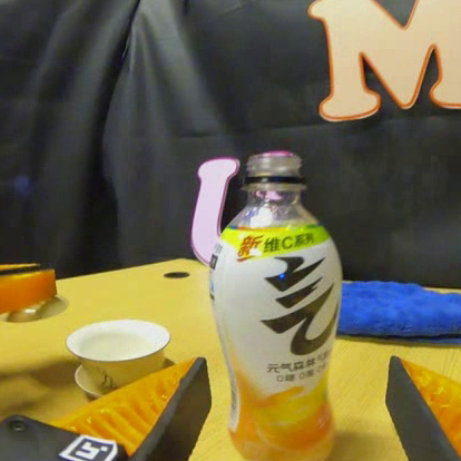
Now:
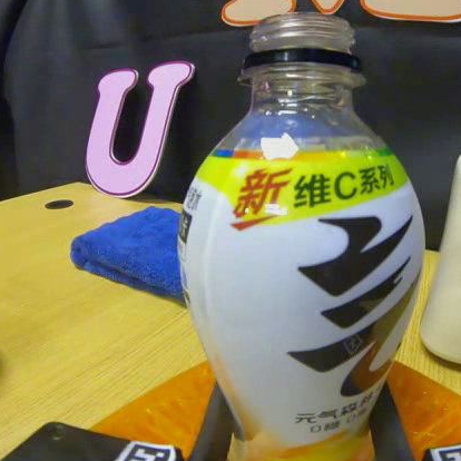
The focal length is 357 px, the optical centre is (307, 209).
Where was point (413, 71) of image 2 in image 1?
out of view
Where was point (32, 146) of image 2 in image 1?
[137, 226]
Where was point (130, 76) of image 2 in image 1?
[231, 164]
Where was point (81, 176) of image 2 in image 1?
[187, 253]
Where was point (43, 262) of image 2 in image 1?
[191, 314]
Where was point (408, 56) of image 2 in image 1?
out of view
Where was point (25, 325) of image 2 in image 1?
[200, 356]
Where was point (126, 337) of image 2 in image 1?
hidden
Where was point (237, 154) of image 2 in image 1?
moved
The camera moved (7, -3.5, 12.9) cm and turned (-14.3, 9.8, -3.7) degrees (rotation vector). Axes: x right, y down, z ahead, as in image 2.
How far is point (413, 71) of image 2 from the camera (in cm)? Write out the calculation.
Same point in image 1: out of view, so can't triangulate
Depth by eye ≈ 43.8 cm
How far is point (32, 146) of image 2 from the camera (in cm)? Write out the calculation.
Same point in image 1: (137, 226)
Lens distortion: too large to triangulate
Depth by eye ≈ 78.7 cm
